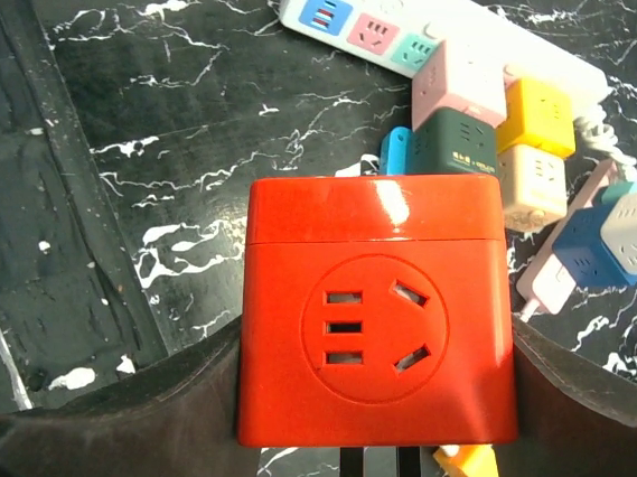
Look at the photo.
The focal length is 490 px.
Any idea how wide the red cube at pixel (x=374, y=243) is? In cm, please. 5.8 cm
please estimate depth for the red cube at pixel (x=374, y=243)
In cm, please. 10.8 cm
